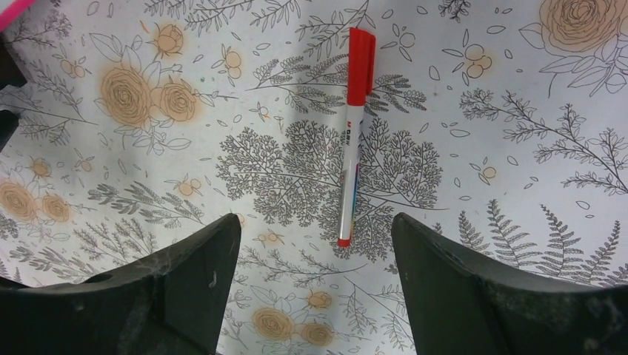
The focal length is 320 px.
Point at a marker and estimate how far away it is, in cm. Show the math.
Location: (355, 133)
Opposite edges: (350, 239), (362, 30)
Size in the image = √((362 − 350)² + (239 − 30)²) = 209 px
True size ≈ 13.3 cm
Distance from the camera = focal length × true size ÷ size in the image = 320 × 13.3 ÷ 209 = 20.4 cm
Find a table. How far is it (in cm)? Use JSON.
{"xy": [518, 148], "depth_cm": 18.8}
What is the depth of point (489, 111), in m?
0.184
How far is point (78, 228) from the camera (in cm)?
28.9
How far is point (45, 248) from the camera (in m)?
0.309
